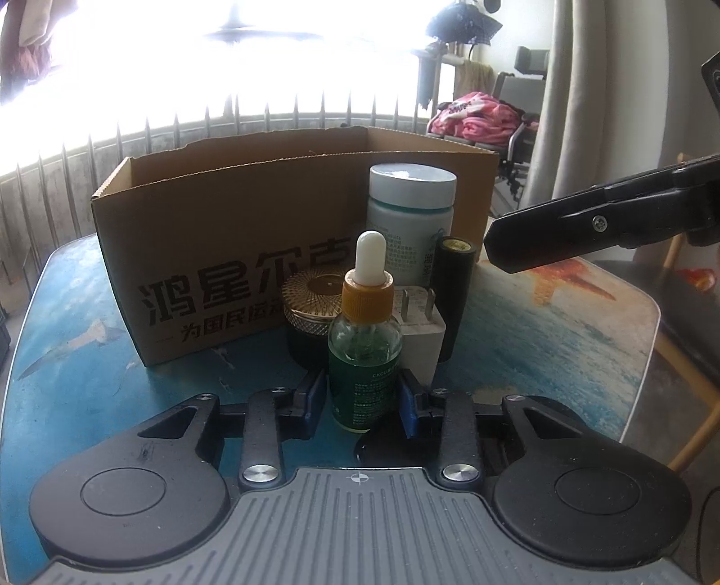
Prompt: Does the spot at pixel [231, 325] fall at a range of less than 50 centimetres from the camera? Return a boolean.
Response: true

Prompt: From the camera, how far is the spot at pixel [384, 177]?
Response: ~18.0 centimetres

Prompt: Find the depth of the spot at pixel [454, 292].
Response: ~18.2 centimetres

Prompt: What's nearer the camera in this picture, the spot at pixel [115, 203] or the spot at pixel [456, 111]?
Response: the spot at pixel [115, 203]

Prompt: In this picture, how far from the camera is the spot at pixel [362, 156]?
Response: ~19.7 centimetres

